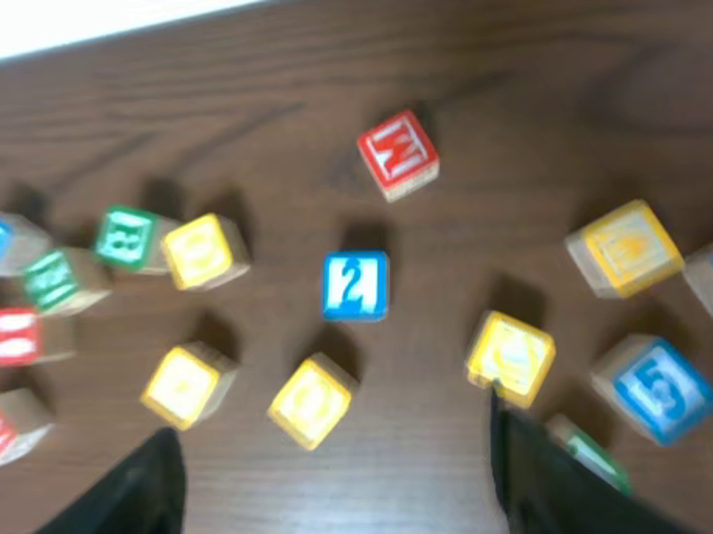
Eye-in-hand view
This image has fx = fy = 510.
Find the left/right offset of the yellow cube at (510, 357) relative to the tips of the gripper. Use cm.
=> Something like 8.4 cm to the right.
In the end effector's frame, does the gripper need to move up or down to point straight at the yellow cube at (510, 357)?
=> Shift down.
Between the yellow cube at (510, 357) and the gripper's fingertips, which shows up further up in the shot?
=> In the shot, the yellow cube at (510, 357) appears further up.
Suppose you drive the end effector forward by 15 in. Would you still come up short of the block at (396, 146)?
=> nope
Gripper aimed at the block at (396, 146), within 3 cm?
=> nope
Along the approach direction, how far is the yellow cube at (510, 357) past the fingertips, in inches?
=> The yellow cube at (510, 357): 4.8 in.
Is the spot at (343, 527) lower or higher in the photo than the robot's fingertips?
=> In the photo, the spot at (343, 527) appears lower than the robot's fingertips.
